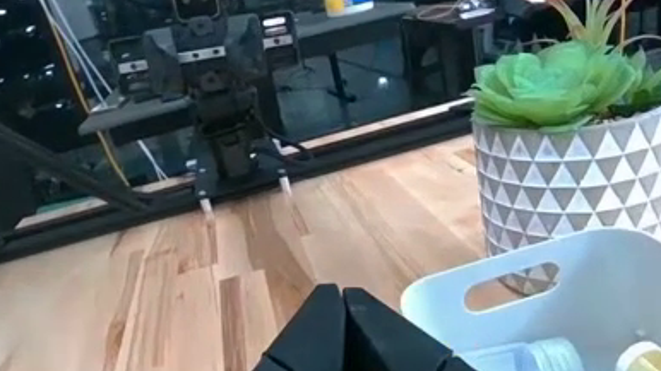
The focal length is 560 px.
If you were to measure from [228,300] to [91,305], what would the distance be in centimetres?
15.0

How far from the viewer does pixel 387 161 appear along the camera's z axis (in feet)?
2.46

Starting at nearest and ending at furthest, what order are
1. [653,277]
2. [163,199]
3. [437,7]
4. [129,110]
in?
[653,277] → [163,199] → [129,110] → [437,7]

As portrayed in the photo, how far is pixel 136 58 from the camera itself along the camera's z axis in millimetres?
548

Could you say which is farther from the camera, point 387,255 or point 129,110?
point 129,110

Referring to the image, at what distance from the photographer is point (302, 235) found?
1.922 feet

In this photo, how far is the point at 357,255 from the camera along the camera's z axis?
1.710 feet

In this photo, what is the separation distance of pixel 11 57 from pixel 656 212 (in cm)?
362.9

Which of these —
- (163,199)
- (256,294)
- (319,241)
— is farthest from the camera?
(163,199)

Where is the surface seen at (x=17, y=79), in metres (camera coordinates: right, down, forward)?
(-1.890, -0.643, 3.249)

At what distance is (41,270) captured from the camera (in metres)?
0.63

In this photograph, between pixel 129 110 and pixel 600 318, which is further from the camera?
pixel 129 110

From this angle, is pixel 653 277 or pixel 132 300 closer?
pixel 653 277

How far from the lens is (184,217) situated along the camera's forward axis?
0.70m

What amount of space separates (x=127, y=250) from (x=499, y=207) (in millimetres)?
434

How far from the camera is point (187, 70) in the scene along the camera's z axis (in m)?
0.54

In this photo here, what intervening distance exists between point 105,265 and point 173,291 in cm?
13.6

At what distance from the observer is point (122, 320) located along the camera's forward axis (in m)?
0.49

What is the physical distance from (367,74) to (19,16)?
7.025 ft

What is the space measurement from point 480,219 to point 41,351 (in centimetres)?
41.7

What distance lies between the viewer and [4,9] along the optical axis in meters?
3.13

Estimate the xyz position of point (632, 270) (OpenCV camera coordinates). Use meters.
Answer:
(0.163, 0.047, 0.310)

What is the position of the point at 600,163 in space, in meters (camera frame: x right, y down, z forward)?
(0.160, -0.013, 0.343)
